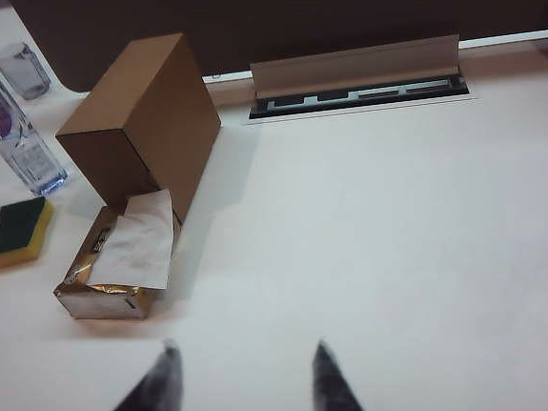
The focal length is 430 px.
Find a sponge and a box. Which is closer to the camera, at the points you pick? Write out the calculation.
Sponge: at (14, 241), depth ~ 61.4 cm
Box: at (142, 133), depth ~ 53.2 cm
Compare the depths: 53.2 < 61.4
Answer: box
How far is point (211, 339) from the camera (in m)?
0.477
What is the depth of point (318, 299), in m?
0.487
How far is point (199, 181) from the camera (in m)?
0.673
